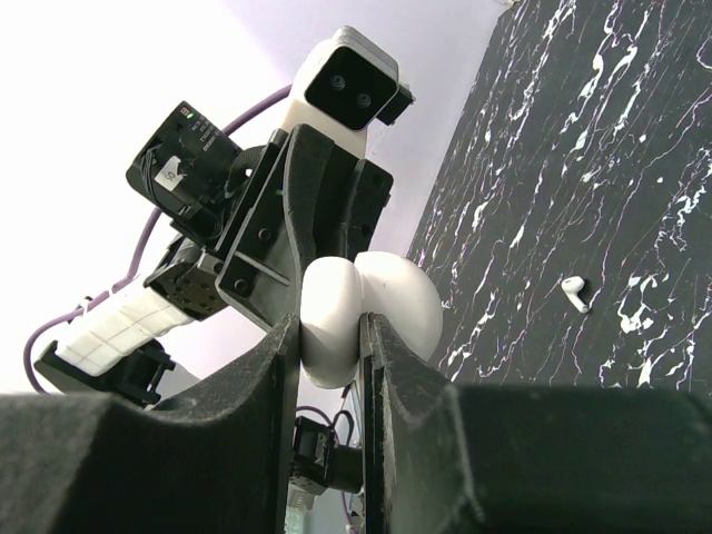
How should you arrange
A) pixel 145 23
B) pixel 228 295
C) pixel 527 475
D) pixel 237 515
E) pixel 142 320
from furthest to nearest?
pixel 145 23 → pixel 142 320 → pixel 228 295 → pixel 237 515 → pixel 527 475

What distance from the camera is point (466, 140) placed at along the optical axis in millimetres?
727

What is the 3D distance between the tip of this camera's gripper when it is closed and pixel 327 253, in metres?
0.068

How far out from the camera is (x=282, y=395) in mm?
96

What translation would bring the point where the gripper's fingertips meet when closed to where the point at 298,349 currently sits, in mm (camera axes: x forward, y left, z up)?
(-20, 9, -6)

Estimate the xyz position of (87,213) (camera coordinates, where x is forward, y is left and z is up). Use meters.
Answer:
(0.789, 0.490, 0.106)

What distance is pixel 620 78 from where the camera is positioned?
1.255ft

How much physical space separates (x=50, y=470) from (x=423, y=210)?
2.828 feet

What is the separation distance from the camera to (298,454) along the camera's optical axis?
1.873 ft

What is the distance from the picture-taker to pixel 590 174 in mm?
380

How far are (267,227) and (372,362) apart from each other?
13.6cm

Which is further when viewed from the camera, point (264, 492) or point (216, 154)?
point (216, 154)

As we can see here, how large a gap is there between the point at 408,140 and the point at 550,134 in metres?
0.392

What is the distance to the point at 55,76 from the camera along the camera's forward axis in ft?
2.403

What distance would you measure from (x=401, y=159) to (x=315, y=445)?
20.92 inches

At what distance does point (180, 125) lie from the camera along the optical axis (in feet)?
0.897

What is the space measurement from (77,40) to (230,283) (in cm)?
75.4

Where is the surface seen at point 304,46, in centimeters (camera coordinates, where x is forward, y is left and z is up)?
(77.3, 9.3, 40.0)

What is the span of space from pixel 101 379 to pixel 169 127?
325 mm

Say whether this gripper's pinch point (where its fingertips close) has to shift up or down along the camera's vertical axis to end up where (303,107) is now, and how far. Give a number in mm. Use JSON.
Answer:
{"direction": "up", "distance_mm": 110}

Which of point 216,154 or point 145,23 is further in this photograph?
point 145,23

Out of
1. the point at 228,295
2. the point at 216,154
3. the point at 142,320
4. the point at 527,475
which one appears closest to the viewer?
the point at 527,475

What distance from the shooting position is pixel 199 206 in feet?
0.960

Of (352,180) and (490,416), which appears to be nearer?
(490,416)

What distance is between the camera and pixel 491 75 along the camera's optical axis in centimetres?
71.3

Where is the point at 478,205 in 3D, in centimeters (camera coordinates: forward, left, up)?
(59.4, -16.6, 8.9)

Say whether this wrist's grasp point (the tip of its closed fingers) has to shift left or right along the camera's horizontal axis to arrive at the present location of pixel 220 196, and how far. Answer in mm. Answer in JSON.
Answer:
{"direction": "left", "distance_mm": 82}
